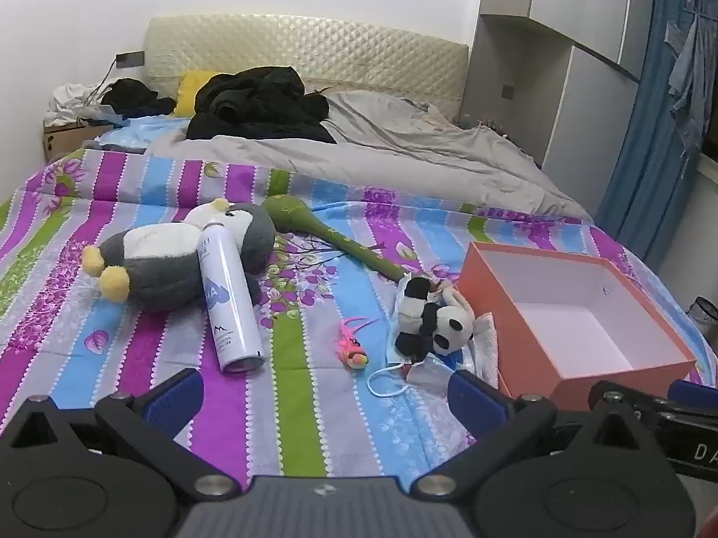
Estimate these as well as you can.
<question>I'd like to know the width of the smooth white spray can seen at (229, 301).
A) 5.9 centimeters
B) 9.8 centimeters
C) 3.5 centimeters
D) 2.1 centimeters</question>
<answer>A) 5.9 centimeters</answer>
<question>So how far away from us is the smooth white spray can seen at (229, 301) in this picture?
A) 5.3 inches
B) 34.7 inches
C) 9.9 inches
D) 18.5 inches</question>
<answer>D) 18.5 inches</answer>
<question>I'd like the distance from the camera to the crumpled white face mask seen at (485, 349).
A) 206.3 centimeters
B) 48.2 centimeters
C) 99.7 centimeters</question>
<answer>B) 48.2 centimeters</answer>
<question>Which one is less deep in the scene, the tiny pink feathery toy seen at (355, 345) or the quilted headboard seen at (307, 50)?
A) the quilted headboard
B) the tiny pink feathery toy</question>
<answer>B) the tiny pink feathery toy</answer>
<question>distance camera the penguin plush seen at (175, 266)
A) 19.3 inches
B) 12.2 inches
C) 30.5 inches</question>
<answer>A) 19.3 inches</answer>
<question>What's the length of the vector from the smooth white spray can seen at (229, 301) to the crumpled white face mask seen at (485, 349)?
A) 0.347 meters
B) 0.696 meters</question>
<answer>A) 0.347 meters</answer>
